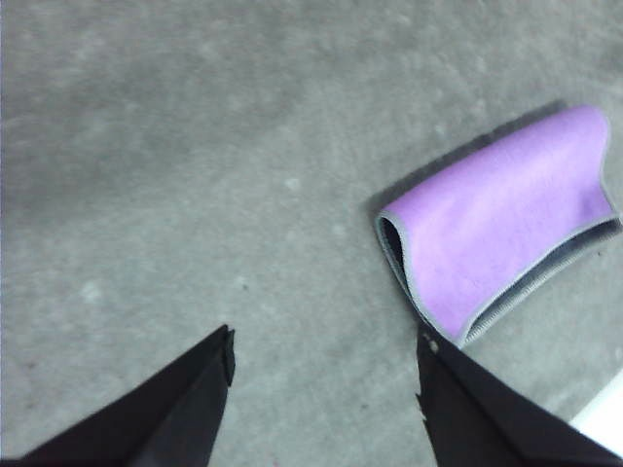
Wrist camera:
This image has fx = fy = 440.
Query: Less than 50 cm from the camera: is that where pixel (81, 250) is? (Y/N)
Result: Y.
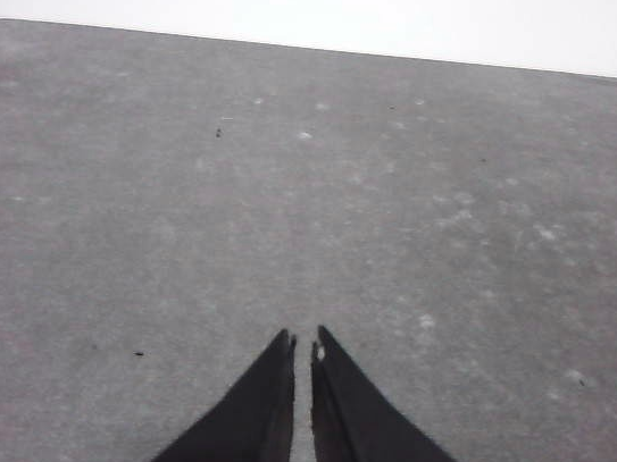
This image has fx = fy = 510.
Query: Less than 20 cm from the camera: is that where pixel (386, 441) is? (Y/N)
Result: Y.
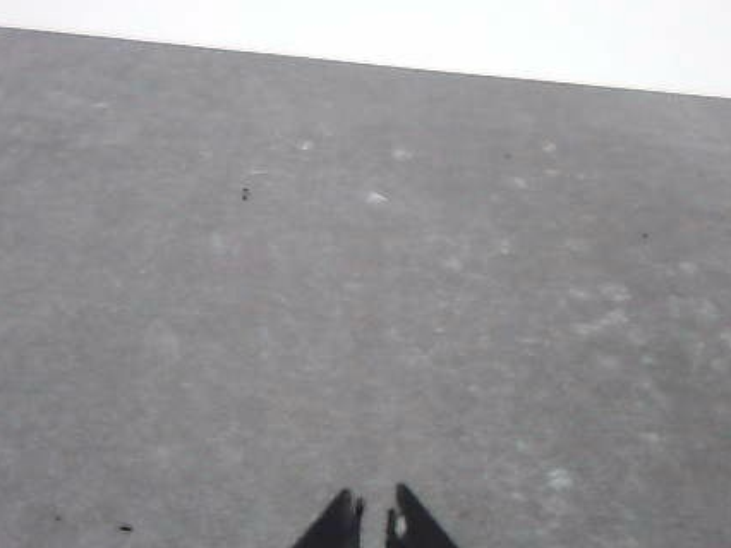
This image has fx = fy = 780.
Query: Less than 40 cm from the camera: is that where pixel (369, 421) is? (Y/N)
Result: Y.
